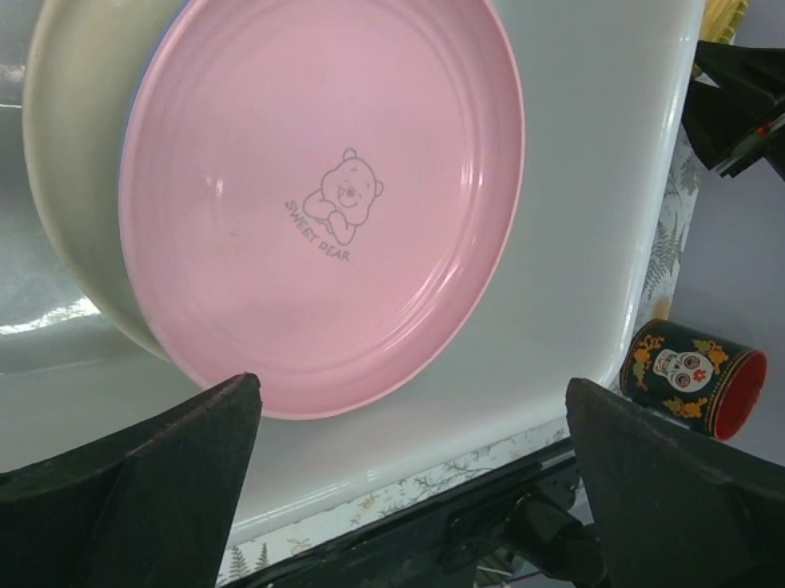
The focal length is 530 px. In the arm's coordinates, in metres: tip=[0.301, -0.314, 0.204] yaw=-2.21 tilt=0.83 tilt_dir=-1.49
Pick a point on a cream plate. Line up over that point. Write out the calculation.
Cream plate: at (66, 172)
Where the gripper would land: (267, 304)
Offset right in the picture ~ -0.061 m
Offset up in the picture ~ 0.057 m
Picture right, in the arm's axes = (cos(yaw), sin(yaw)) = (cos(-2.21), sin(-2.21)) = (-0.597, -0.803)
Picture up, in the arm's axes = (-sin(yaw), cos(yaw)) = (0.803, -0.597)
Move = offset right * picture right + offset up * picture up = -0.061 * (-0.597, -0.803) + 0.057 * (0.803, -0.597) = (0.082, 0.015) m
Goal = tip + move = (0.301, -0.314) + (0.082, 0.015) = (0.383, -0.299) m
Length of the move = sqrt(0.082**2 + 0.015**2) = 0.083 m
Lined up already (within 0.02 m)? 0.083 >= 0.02, so no
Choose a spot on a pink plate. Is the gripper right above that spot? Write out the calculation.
Pink plate: at (319, 200)
Where the gripper would land: (267, 304)
Offset right in the picture ~ 0.029 m
Offset up in the picture ~ 0.040 m
Picture right, in the arm's axes = (cos(yaw), sin(yaw)) = (cos(-2.21), sin(-2.21)) = (-0.597, -0.803)
Picture up, in the arm's axes = (-sin(yaw), cos(yaw)) = (0.803, -0.597)
Move = offset right * picture right + offset up * picture up = 0.029 * (-0.597, -0.803) + 0.040 * (0.803, -0.597) = (0.015, -0.047) m
Goal = tip + move = (0.301, -0.314) + (0.015, -0.047) = (0.316, -0.361) m
Length of the move = sqrt(0.015**2 + (-0.047)**2) = 0.049 m
Lined up (within 0.02 m)? 0.049 >= 0.02, so no
